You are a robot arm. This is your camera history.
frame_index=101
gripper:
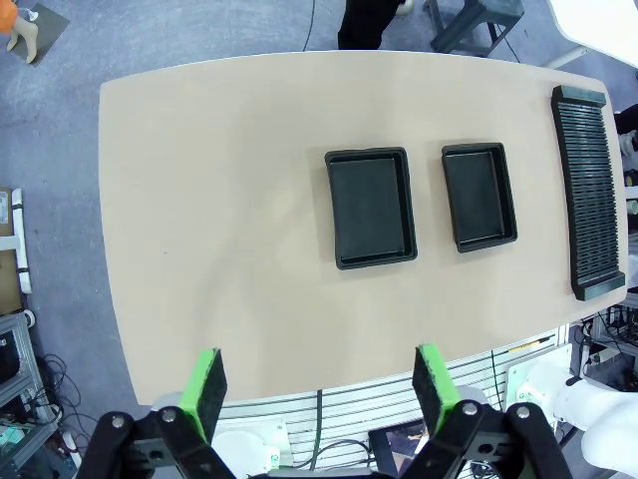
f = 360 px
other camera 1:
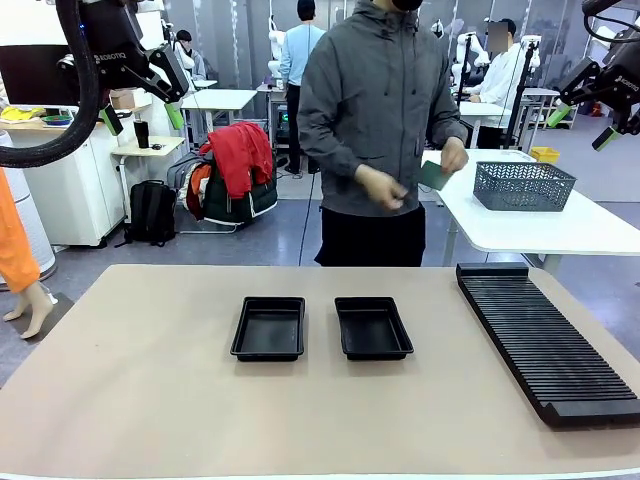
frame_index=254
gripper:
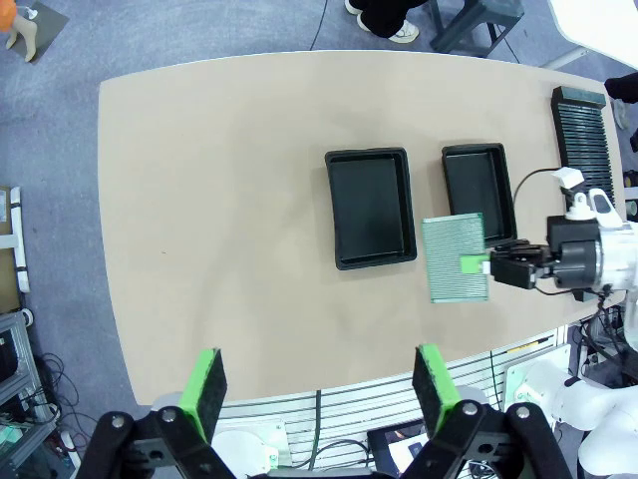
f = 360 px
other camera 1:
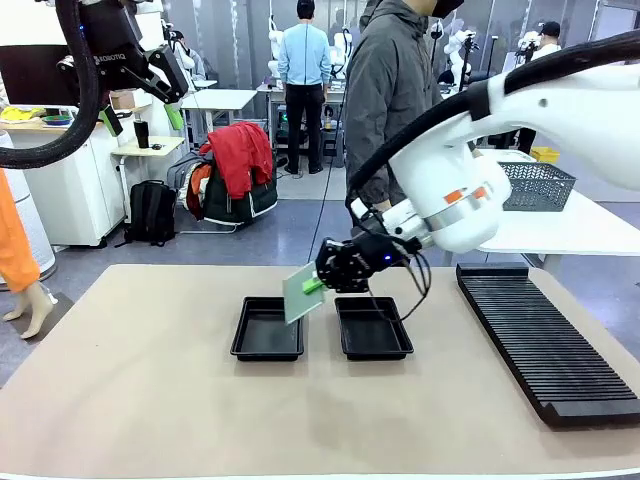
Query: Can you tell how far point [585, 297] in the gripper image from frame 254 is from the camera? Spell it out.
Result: Sixty-four centimetres
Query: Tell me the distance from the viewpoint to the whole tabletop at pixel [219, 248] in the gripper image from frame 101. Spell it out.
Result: Fifty-seven centimetres
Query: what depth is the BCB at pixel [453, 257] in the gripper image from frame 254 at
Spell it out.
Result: Forty-five centimetres
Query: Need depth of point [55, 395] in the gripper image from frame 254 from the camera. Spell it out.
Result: One hundred thirty-six centimetres
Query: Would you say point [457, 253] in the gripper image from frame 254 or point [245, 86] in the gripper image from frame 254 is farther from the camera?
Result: Point [245, 86] in the gripper image from frame 254
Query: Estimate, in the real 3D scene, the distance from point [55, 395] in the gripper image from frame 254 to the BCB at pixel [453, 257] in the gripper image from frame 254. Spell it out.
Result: One hundred ninety-three centimetres
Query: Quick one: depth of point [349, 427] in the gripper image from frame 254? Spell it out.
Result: Seventy-seven centimetres
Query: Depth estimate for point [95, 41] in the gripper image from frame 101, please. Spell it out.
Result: One hundred twenty-six centimetres
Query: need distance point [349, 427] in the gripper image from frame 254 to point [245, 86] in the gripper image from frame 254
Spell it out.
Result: Seventy-five centimetres
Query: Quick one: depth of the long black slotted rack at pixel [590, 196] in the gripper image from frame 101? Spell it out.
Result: Sixty-five centimetres
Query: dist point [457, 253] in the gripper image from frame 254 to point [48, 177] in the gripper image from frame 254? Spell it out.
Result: One hundred sixty-eight centimetres
